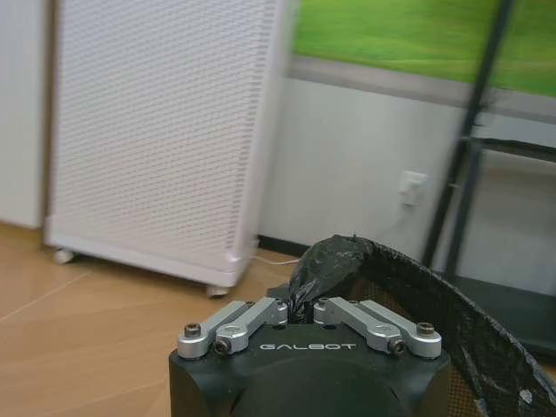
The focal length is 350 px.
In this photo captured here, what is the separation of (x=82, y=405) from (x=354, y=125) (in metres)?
1.17

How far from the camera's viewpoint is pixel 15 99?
37.81 inches

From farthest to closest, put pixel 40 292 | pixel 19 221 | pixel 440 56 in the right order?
1. pixel 440 56
2. pixel 19 221
3. pixel 40 292

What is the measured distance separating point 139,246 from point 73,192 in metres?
0.24

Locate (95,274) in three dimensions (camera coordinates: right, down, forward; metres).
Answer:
(-0.524, 0.190, 0.994)

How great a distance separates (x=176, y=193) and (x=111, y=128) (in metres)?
0.24

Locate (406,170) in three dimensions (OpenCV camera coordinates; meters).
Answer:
(0.489, -0.143, 1.327)

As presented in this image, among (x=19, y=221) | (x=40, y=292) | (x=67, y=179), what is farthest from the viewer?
(x=19, y=221)

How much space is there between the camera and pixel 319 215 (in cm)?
141.2

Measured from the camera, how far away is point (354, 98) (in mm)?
1306

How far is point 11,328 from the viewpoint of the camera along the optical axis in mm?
715

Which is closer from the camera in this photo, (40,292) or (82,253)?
(40,292)

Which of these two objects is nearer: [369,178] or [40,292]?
[40,292]

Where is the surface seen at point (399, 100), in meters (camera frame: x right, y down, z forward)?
(0.446, -0.399, 1.284)

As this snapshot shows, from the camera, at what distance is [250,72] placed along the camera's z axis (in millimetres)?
833

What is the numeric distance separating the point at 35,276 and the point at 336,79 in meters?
1.16

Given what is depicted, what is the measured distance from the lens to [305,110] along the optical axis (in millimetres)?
1343

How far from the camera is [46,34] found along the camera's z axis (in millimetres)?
918

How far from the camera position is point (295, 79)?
132.5 cm

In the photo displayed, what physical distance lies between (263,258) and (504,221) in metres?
0.93

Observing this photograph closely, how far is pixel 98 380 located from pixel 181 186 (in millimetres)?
472

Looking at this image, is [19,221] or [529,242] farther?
[529,242]

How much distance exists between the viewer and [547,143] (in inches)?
48.27
